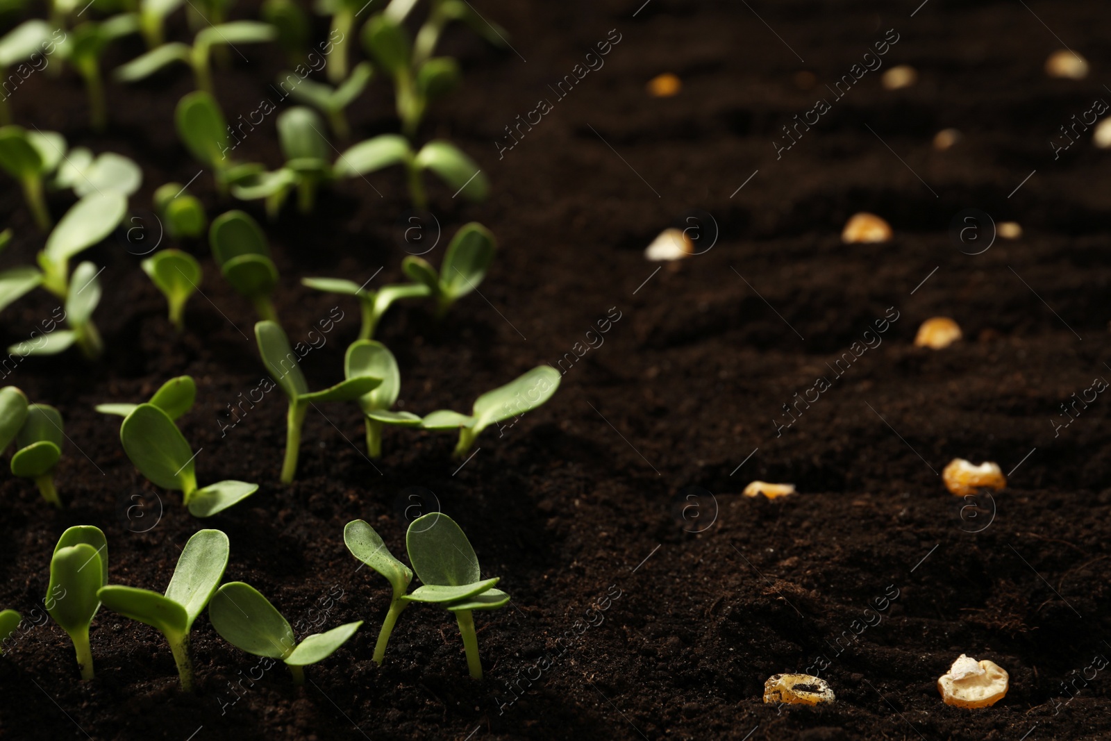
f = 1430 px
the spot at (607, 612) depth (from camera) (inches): 9
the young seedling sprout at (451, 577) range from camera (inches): 8
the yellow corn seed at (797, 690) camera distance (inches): 9
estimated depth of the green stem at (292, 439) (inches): 10
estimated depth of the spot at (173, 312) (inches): 11
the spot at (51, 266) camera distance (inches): 11
